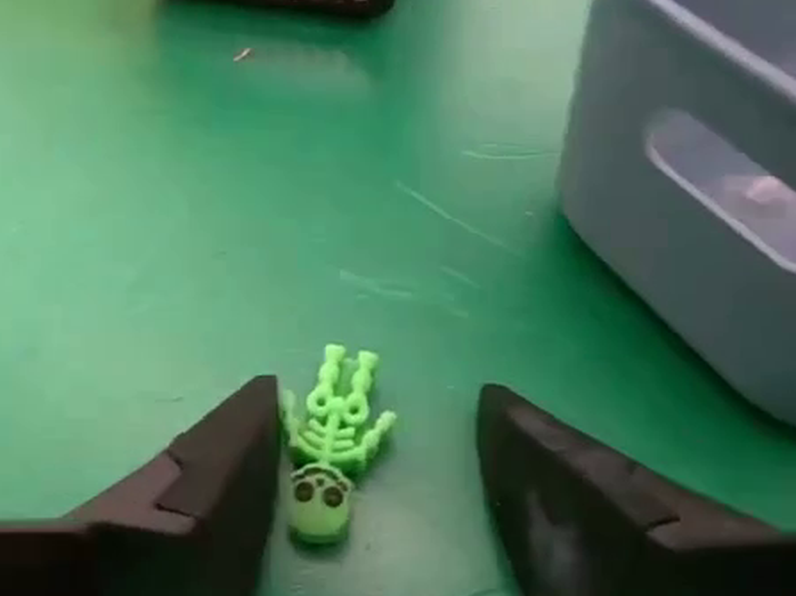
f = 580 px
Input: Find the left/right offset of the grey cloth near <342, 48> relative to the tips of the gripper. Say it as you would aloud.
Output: Grey cloth not visible
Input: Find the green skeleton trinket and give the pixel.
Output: <330, 443>
